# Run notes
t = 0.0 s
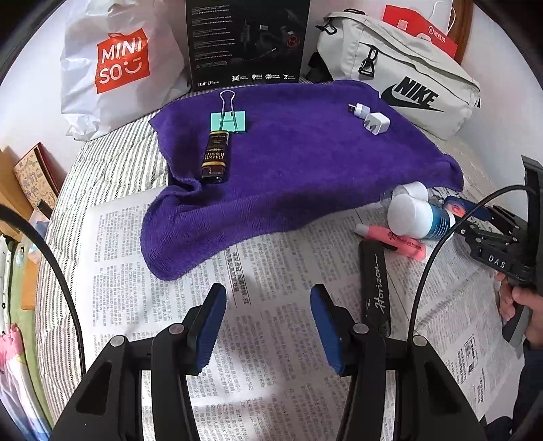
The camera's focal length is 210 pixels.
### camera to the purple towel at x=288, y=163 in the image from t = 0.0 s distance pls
200 millimetres

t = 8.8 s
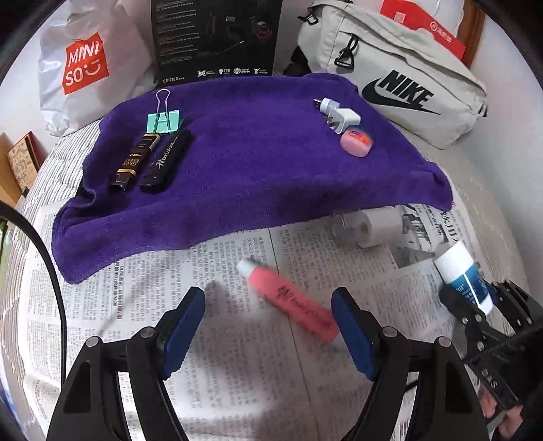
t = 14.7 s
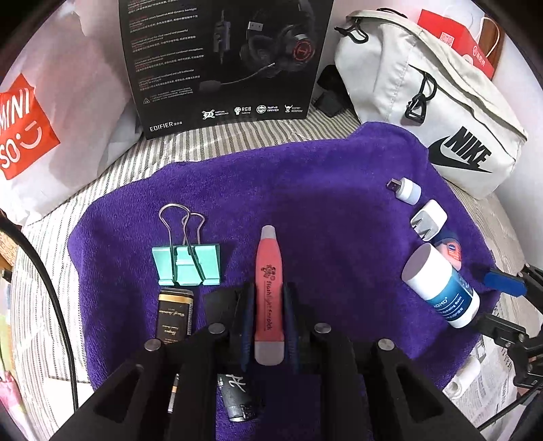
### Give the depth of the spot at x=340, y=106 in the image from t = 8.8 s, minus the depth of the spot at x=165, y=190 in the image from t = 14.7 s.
115 millimetres

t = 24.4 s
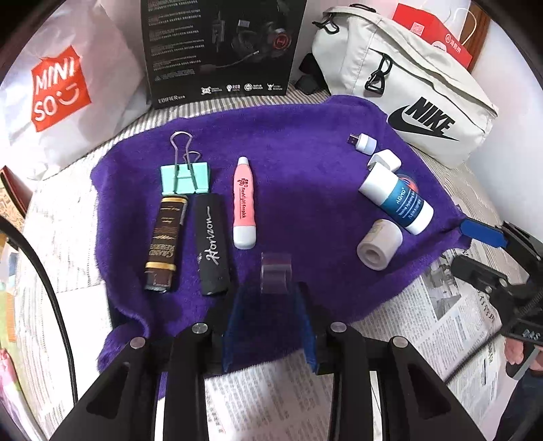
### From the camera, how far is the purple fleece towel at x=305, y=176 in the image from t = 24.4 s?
193 millimetres

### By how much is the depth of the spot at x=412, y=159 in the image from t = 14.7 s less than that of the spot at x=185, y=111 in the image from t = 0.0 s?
33 millimetres

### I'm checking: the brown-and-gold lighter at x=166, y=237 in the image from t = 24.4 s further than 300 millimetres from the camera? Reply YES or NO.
NO

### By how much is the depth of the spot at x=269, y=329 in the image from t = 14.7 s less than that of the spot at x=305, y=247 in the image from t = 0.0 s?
54 millimetres

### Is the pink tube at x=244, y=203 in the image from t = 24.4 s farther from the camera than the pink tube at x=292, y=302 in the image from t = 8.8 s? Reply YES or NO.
YES

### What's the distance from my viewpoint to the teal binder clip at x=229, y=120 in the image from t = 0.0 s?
216 millimetres

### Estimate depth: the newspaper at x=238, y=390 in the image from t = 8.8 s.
95 millimetres

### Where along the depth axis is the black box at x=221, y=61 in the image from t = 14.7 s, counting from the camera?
150 millimetres

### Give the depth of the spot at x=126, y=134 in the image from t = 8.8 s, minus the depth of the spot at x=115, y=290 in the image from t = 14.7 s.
76 millimetres

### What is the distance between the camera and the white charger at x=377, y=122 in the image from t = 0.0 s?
232 millimetres

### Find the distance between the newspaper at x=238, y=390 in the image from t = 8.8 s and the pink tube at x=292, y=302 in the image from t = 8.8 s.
63 millimetres

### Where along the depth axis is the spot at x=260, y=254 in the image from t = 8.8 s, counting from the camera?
142 millimetres

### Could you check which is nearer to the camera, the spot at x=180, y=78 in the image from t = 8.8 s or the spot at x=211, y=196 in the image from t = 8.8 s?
the spot at x=211, y=196 in the image from t = 8.8 s

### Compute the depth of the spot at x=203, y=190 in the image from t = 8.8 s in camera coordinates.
158 millimetres

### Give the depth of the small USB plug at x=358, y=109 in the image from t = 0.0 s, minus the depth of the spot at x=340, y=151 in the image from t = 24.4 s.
35 millimetres

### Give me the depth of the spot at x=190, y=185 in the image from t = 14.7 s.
136 millimetres

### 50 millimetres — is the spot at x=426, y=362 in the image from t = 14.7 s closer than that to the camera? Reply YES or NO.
NO

